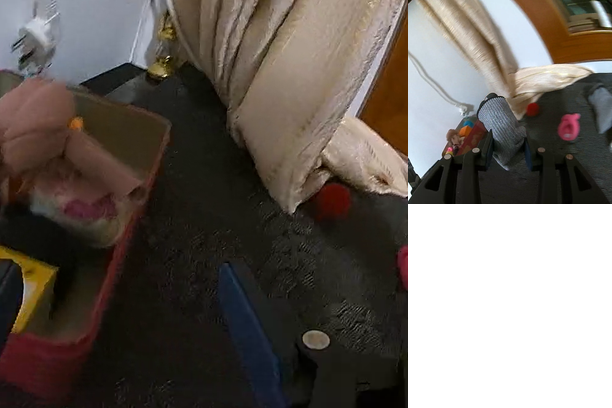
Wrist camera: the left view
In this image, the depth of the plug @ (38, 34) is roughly 29 cm.
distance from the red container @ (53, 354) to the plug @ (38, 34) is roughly 28 cm
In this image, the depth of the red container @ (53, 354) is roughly 14 cm.
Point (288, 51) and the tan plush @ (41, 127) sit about 26 cm from each other.
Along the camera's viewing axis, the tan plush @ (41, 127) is 18 cm out.
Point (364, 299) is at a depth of 33 cm.
